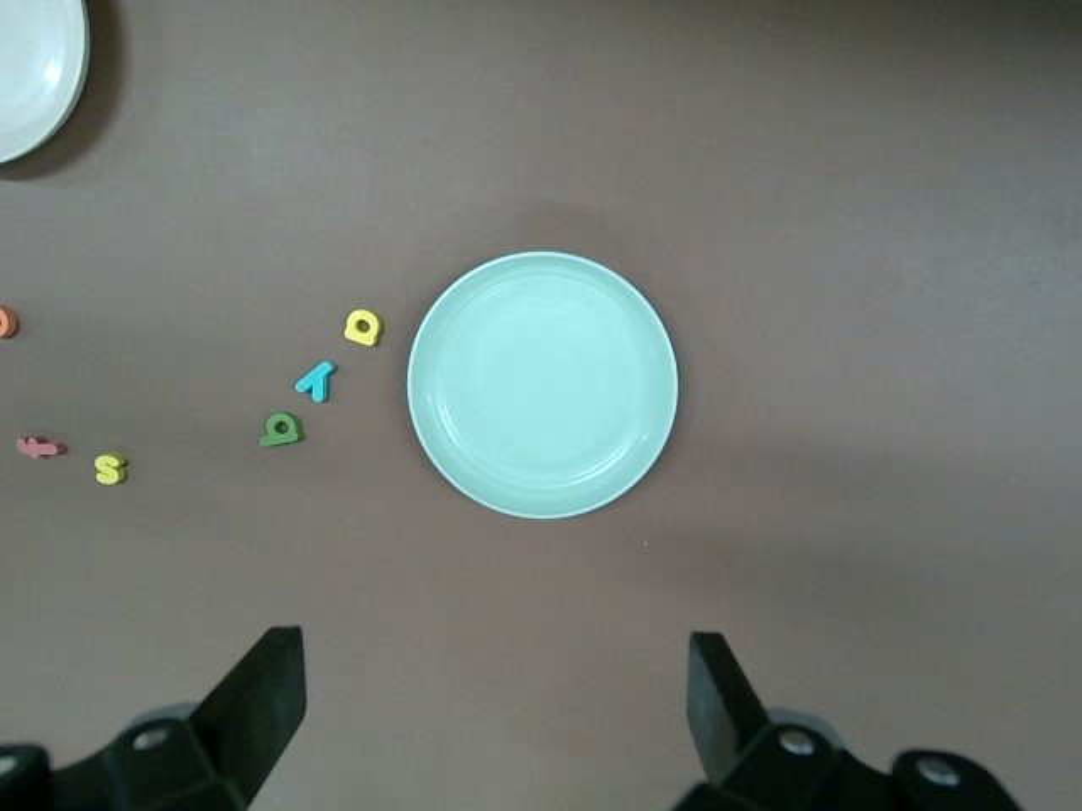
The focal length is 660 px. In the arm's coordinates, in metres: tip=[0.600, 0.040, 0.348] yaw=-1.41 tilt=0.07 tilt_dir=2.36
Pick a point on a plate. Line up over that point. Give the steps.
Plate: pixel (543, 384)
Spot straight below the gripper: (553, 414)
Error right in the image ~ -0.007 m
Error up in the image ~ 0.023 m
Image right, in the arm's axes = (cos(yaw), sin(yaw)) = (cos(-1.41), sin(-1.41)) = (0.160, -0.987)
Image up, in the arm's axes = (-sin(yaw), cos(yaw)) = (0.987, 0.160)
Move = error right * image right + error up * image up = -0.007 * (0.160, -0.987) + 0.023 * (0.987, 0.160) = (0.022, 0.011) m
Goal = tip + move = (0.600, 0.040) + (0.022, 0.011) = (0.622, 0.051) m
Length of the move = sqrt(0.022**2 + 0.011**2) = 0.025 m
Lined up already (within 0.02 m)? 0.025 >= 0.02, so no
